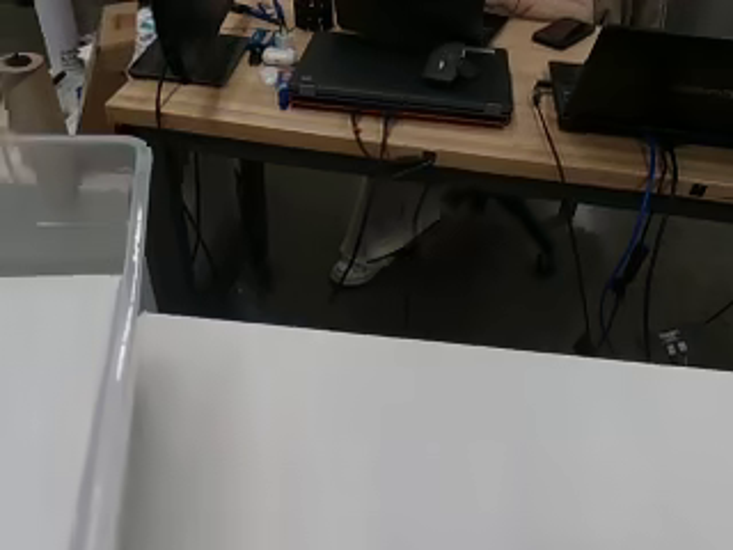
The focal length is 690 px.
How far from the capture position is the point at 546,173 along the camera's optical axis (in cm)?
109.1

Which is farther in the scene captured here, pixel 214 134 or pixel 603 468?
pixel 214 134

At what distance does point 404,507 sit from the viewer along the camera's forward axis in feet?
1.739

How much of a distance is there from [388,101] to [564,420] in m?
0.692

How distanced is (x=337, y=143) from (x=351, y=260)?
74.0cm

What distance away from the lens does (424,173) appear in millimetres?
1123

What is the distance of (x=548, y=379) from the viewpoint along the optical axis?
636 mm

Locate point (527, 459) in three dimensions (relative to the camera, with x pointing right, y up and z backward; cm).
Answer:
(12.9, -15.1, -57.0)

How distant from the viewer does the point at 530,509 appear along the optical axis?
1.761ft

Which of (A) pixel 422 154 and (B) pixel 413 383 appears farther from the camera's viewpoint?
(A) pixel 422 154

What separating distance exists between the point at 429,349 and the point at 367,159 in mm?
540

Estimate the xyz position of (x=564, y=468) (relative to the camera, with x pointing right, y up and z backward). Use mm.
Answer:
(158, -157, -567)

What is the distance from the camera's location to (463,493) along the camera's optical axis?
0.542 meters

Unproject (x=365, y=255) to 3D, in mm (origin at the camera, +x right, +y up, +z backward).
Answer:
(-12, 53, -1878)

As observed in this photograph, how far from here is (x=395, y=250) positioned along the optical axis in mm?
1901

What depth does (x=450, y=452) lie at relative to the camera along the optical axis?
0.568 meters

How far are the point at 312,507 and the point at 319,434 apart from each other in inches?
2.55

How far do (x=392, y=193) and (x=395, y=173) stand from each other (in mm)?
687

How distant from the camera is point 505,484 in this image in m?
0.551

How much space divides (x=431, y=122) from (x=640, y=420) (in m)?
0.673

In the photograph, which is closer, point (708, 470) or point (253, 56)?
point (708, 470)
